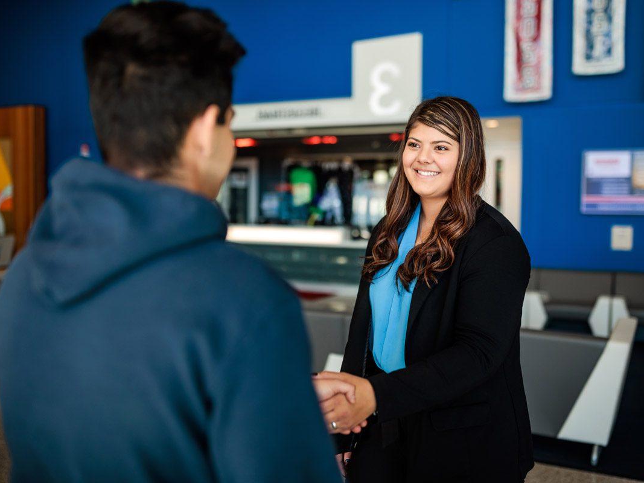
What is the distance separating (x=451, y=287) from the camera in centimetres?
140

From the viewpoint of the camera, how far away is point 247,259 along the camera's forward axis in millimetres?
674

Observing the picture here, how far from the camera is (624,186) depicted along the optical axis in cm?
606

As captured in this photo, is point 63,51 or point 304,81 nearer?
point 304,81

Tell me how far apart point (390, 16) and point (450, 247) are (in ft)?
20.4

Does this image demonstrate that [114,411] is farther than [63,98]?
No

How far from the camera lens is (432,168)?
1.55 metres

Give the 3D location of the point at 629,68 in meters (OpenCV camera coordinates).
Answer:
(3.19, -1.80, 6.02)

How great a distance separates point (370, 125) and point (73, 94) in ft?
16.9

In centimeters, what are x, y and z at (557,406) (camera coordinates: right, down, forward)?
(135, 94, 331)

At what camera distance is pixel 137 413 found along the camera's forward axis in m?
0.64

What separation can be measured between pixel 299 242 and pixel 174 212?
7.52 metres

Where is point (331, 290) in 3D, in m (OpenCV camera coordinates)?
(0.12, 0.65, 7.72)

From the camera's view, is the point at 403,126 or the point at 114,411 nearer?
the point at 114,411

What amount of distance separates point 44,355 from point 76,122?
946 centimetres

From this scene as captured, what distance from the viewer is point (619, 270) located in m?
6.24

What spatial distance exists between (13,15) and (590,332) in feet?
32.9

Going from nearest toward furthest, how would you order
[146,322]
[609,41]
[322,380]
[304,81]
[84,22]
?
[146,322]
[322,380]
[609,41]
[304,81]
[84,22]

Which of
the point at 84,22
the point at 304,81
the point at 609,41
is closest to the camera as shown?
the point at 609,41

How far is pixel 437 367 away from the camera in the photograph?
130 cm

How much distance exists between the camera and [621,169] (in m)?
6.06

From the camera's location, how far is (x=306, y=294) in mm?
6429

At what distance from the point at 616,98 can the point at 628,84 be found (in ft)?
0.57
